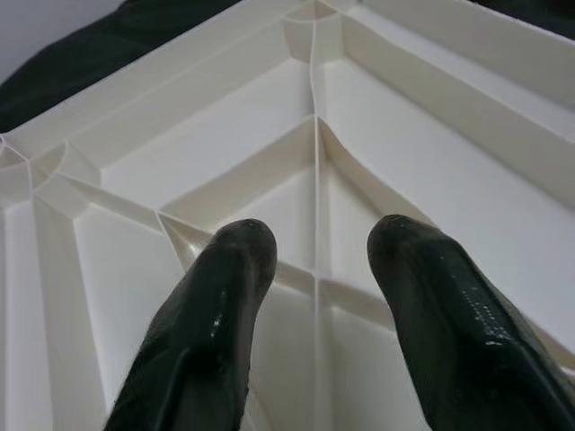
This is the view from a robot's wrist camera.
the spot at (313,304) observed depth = 12.8 centimeters
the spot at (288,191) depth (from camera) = 16.0 centimeters
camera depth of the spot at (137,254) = 16.3 centimeters
